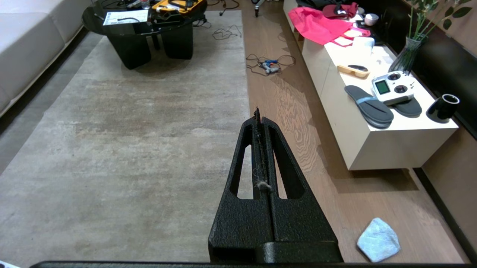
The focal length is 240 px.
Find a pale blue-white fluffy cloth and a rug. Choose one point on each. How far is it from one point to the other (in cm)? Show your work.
Pale blue-white fluffy cloth: pixel (378, 243), depth ≈ 103.5 cm
Rug: pixel (113, 178), depth ≈ 130.7 cm
Gap across the image ≈ 131.1 cm
Depth gap = 130.7 - 103.5 = 27.2 cm
Straight-line distance = sqrt(gap across the image^2 + depth gap^2) = sqrt(131.1^2 + 27.2^2) = 133.9 cm
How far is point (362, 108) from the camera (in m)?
1.03
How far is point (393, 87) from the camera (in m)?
1.08
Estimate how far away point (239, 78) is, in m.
1.90
